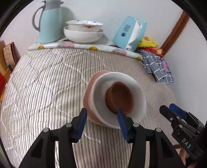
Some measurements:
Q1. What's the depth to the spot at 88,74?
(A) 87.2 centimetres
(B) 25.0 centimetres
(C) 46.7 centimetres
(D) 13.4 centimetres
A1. B

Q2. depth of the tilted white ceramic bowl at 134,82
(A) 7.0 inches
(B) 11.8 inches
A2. A

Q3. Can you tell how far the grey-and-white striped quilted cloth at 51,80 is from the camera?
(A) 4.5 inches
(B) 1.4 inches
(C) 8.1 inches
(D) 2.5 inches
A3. C

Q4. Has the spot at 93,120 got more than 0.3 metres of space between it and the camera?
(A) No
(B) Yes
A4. A

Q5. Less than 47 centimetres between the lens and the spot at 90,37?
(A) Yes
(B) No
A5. A

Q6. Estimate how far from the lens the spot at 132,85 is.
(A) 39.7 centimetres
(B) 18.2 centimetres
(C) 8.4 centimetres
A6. B

